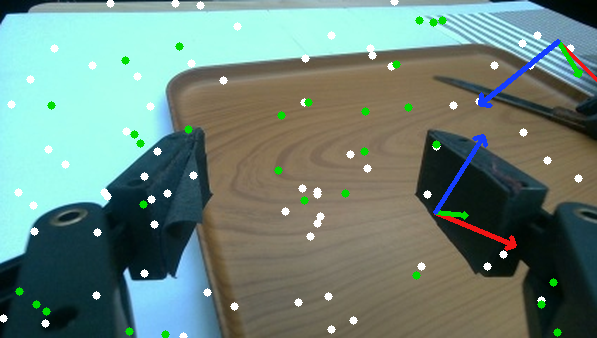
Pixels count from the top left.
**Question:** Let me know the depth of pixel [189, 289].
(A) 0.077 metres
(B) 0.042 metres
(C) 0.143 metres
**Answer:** C

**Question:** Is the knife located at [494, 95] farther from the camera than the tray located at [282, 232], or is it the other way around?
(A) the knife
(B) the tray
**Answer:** A

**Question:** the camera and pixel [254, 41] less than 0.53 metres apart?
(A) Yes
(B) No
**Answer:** A

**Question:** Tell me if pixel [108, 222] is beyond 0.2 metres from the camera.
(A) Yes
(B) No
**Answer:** B

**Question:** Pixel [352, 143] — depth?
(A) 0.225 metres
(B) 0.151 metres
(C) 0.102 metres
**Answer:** A

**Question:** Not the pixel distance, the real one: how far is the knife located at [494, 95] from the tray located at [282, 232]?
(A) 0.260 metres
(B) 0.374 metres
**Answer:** A

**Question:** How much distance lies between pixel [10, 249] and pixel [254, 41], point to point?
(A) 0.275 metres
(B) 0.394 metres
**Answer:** A

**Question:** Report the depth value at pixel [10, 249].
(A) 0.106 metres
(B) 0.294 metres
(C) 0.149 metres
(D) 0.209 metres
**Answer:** C

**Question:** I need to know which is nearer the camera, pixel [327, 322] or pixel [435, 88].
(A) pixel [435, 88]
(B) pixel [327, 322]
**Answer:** B

